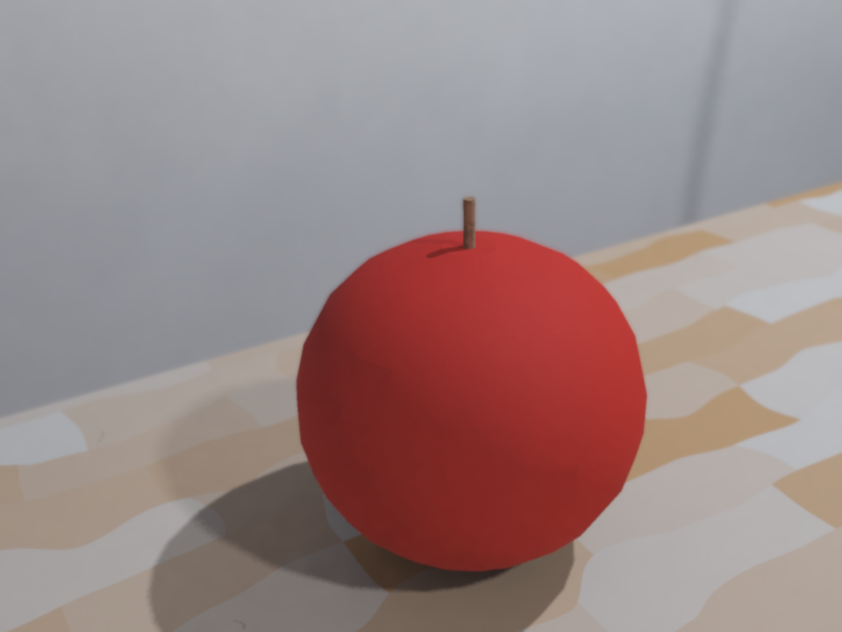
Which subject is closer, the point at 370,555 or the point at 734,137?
the point at 370,555

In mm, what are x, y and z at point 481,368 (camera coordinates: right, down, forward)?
(11, 9, 168)

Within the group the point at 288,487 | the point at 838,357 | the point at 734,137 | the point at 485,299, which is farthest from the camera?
the point at 734,137

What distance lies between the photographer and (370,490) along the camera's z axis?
0.579ft

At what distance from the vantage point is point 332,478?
0.184 m

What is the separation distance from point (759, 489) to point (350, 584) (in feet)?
0.335

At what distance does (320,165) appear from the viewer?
1.563ft

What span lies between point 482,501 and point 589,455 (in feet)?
0.072

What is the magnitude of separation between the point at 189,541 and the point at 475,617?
0.228 feet

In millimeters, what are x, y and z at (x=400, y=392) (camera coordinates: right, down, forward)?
(-4, 14, 170)

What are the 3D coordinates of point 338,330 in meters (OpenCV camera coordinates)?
(-0.016, 0.003, 0.182)

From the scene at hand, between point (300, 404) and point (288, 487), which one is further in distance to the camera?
point (288, 487)

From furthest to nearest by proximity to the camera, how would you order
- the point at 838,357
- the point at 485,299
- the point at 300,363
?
the point at 838,357 > the point at 300,363 > the point at 485,299

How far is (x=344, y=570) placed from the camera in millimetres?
205

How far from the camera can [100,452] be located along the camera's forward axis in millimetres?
250

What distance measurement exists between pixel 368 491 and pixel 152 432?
104mm

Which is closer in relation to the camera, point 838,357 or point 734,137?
point 838,357

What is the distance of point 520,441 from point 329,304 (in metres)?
0.051

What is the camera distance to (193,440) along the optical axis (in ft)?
0.834

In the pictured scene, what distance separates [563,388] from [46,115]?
12.16 inches

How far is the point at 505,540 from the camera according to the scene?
0.177 meters

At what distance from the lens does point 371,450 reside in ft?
0.568

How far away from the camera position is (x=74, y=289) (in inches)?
16.94
